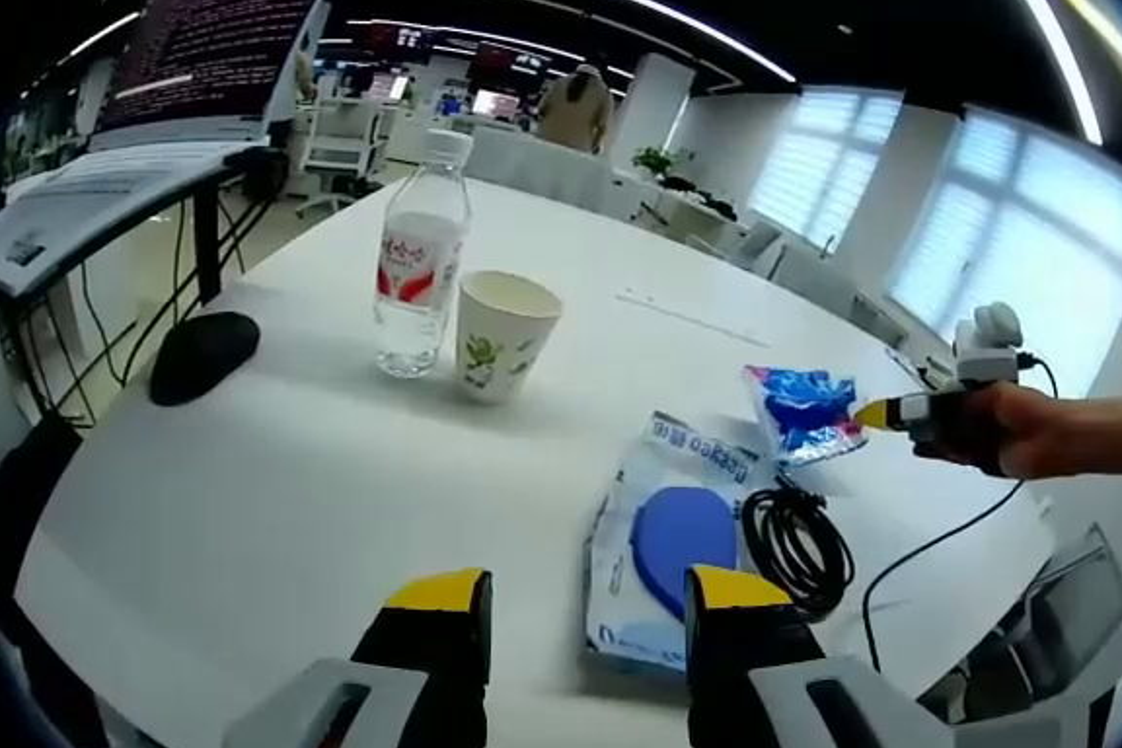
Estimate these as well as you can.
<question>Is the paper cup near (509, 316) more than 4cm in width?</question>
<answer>yes</answer>
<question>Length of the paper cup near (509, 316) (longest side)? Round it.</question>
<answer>about 9cm</answer>
